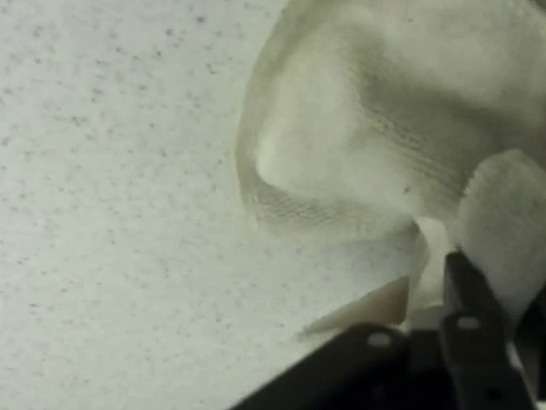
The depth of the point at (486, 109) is 16.6 cm.
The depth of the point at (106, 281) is 27.3 cm.
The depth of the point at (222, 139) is 21.7 cm.
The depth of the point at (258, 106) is 18.9 cm.
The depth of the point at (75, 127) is 21.4 cm.
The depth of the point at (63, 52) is 19.4 cm.
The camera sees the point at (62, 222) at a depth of 24.7 cm.
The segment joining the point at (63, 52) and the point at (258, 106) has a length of 5.7 cm.
